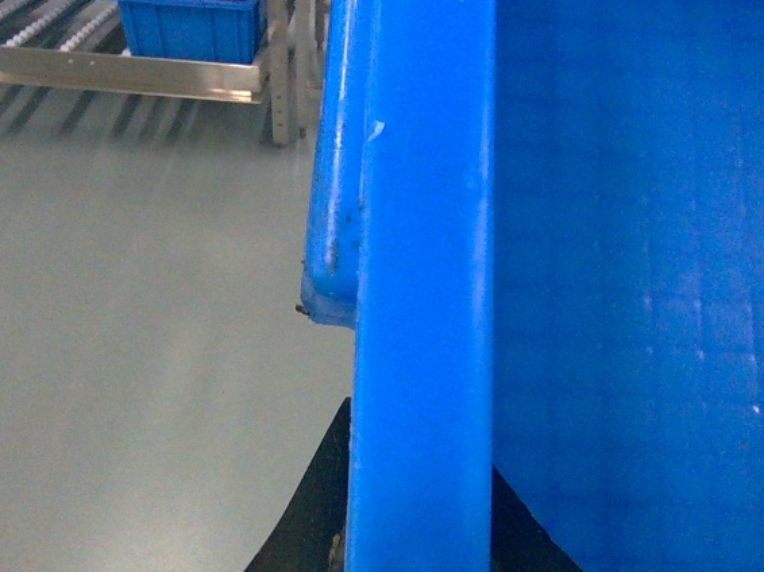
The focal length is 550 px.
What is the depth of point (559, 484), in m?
0.205
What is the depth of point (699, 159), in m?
0.235
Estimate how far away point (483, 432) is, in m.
0.064
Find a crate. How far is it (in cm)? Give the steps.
Location: (165, 26)
Opposite edges: (120, 10), (265, 10)
Apparent size = 265 - 120 = 145 px
Real size ≈ 36.1 cm
Distance = focal length × real size / apparent size = 550 × 36.1 / 145 = 136.9 cm
